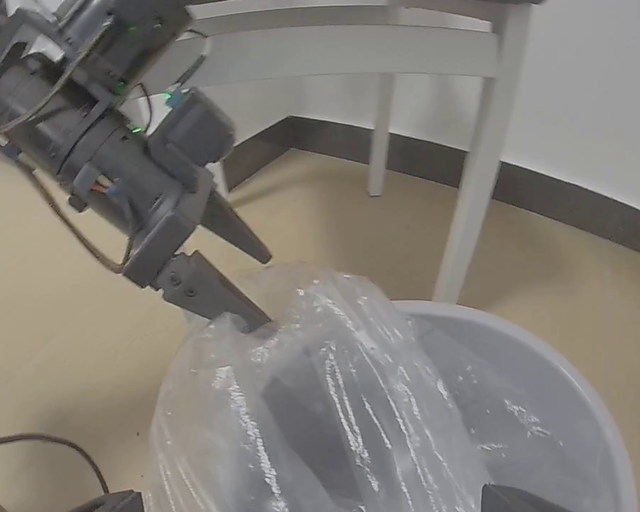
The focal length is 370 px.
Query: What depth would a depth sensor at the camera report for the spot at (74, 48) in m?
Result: 0.164
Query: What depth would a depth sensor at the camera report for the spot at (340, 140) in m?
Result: 0.913
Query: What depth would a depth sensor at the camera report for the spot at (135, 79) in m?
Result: 0.184
